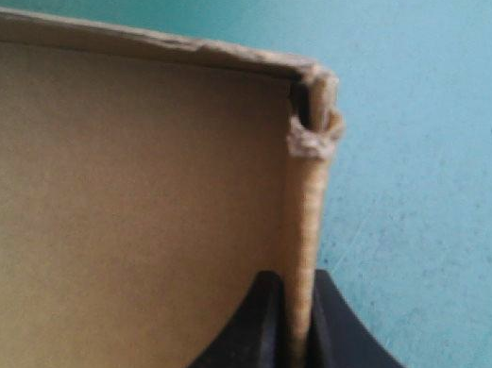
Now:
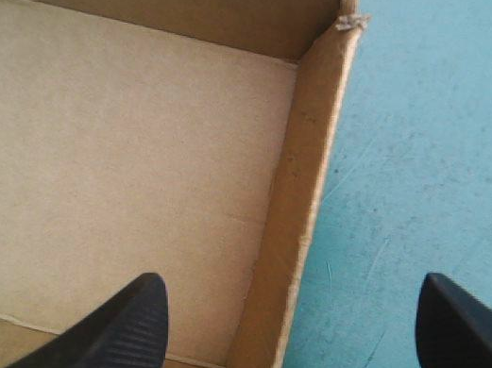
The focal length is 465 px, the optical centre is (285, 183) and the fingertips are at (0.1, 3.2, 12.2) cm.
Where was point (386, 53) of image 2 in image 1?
[367, 131]
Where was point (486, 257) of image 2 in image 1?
out of view
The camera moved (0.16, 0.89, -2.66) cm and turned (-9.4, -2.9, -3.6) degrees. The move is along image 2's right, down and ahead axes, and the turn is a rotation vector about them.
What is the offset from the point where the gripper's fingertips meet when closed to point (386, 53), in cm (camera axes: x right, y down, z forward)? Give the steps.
In image 1: (367, 131)
Lens distortion: small
Corrected for the turn = (367, 131) rotated by (9.4, 2.9, 3.6) degrees = (400, 57)
Disparity in x = 400 - 386 = 14 px
Pixels from centre = 400 - 285 = 115 px
Depth = (focal length * move right - pixels from centre * move ahead) / disparity = (465 * 0.16 - 115 * (-2.66)) / 14 = (74.4 - (-305.9)) / 14 = 380.3 / 14 = 27.2 cm
Right of the camera = (x - centre x) * depth / focal length = (386 - 285) * 27.2 / 465 = 5.9 cm
Down from the camera = (y - centre y) * depth / focal length = (53 - 183) * 27.2 / 465 = -7.6 cm
Offset = (right, down, depth) - fingertips = (5.9, -7.6, 27.2) - (0.1, 3.2, 12.2) = (5.8, -10.8, 15.0) cm
Between the fingers? no
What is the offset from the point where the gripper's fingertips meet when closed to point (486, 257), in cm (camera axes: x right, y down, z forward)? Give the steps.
In image 1: out of view, so can't triangulate
Depth by eye ≈ 26.6 cm
Right of the camera = (x - centre x) * depth / focal length = (486 - 285) * 26.6 / 465 = 11.5 cm
Down from the camera = (y - centre y) * depth / focal length = (257 - 183) * 26.6 / 465 = 4.2 cm
Offset = (right, down, depth) - fingertips = (11.5, 4.2, 26.6) - (0.1, 3.2, 12.2) = (11.4, 1.0, 14.4) cm
Between the fingers? no
